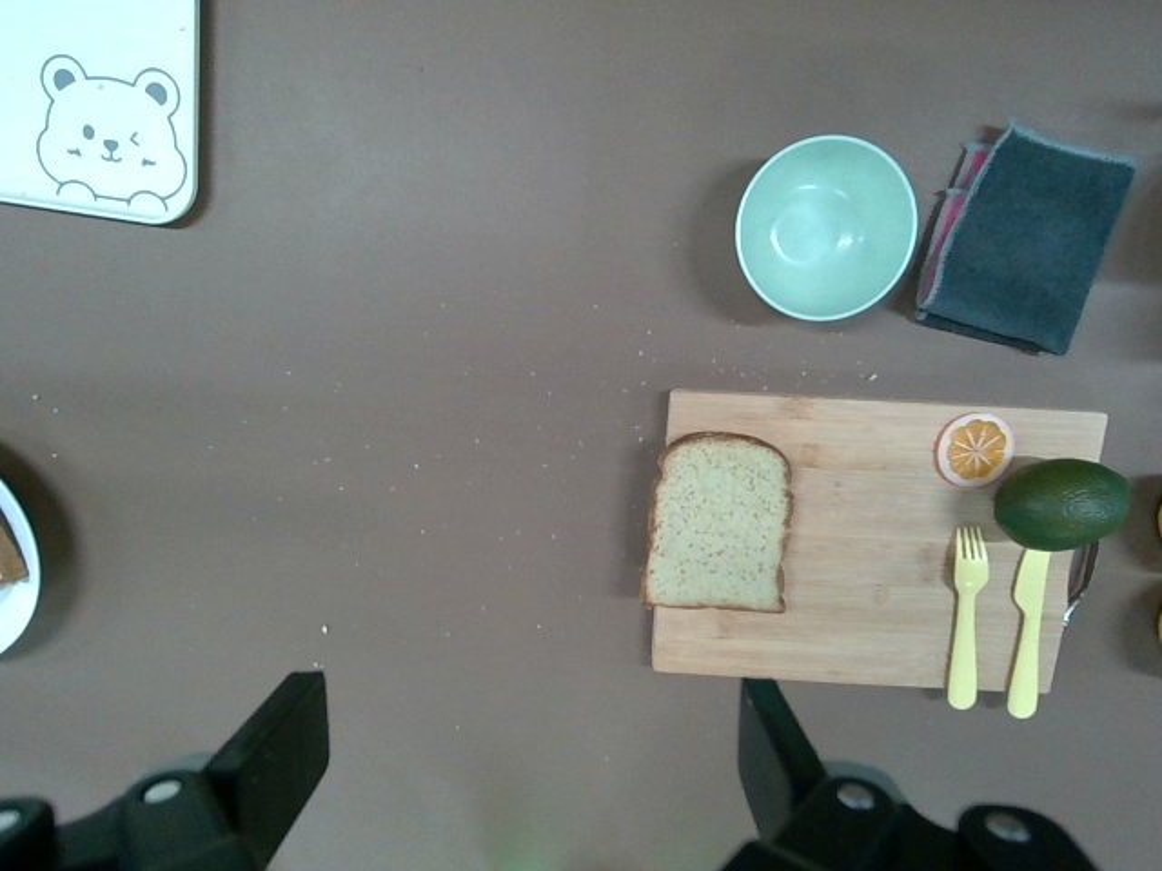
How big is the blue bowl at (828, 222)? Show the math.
True span ≈ 12.0 cm
Opposite edges: (827, 137), (827, 320)
Span in the image = 320 - 137 = 183 px
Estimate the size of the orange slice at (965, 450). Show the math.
True span ≈ 5.8 cm
Opposite edges: (935, 450), (1014, 450)
Span in the image = 1014 - 935 = 79 px
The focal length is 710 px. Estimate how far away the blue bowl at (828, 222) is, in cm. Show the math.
Distance = focal length · true span / span in the image = 710 · 12.0 / 183 = 46.6 cm
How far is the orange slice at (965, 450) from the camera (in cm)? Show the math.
Distance = focal length · true span / span in the image = 710 · 5.8 / 79 = 52.1 cm
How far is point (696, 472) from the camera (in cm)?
52.8
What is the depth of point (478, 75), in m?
0.506
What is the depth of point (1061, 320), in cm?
50.3
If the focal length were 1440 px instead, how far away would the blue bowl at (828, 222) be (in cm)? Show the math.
Distance = focal length · true span / span in the image = 1440 · 12.0 / 183 = 94.4 cm
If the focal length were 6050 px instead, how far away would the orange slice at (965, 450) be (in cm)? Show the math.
Distance = focal length · true span / span in the image = 6050 · 5.8 / 79 = 444.2 cm
